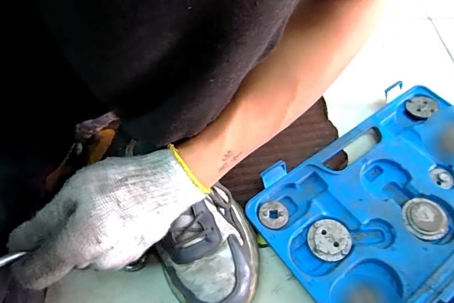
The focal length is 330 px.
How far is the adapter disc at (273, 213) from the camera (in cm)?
40.3
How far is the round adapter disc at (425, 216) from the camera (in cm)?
40.0
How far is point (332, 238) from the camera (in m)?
0.39
